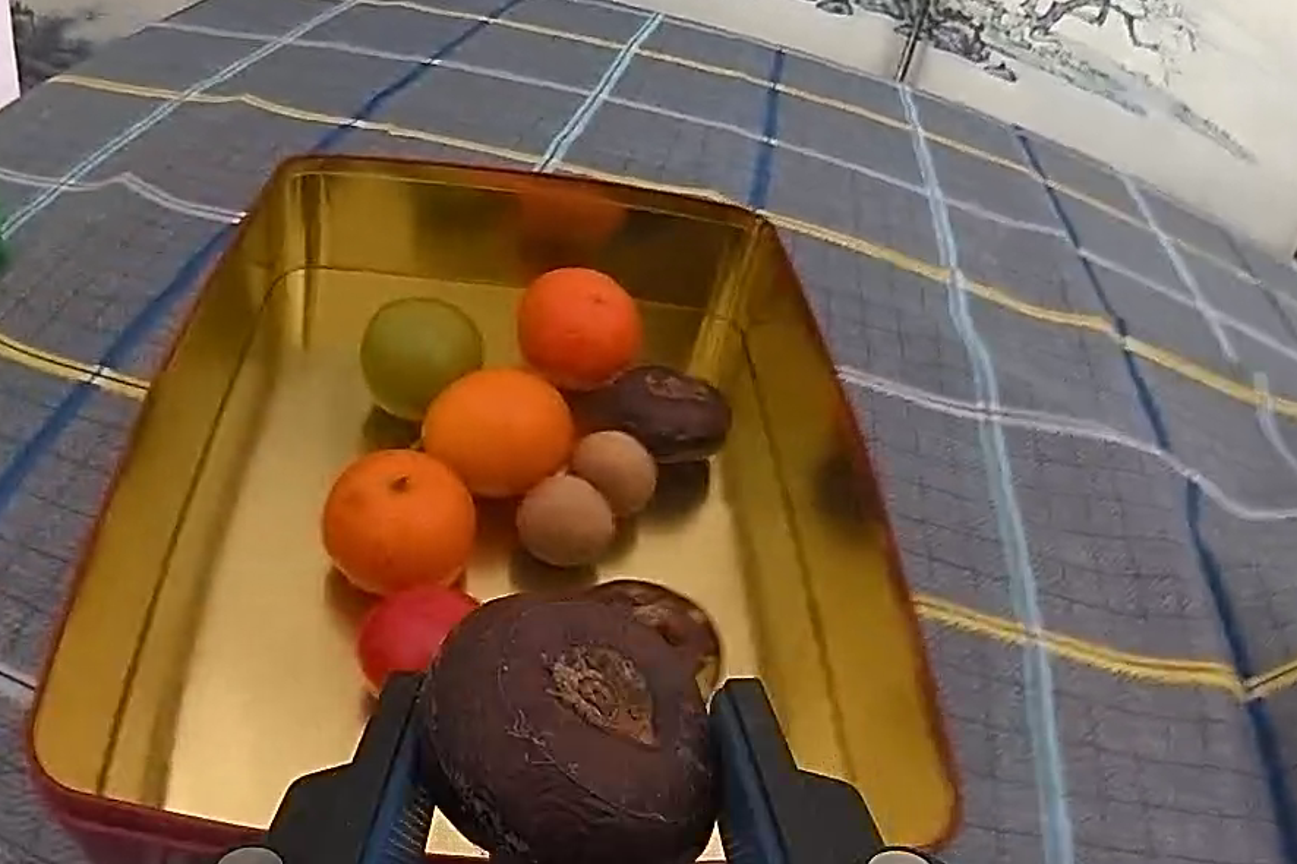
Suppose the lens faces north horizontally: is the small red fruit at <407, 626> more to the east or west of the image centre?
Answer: West.
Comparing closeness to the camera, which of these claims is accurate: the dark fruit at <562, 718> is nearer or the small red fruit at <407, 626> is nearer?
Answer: The dark fruit is nearer.
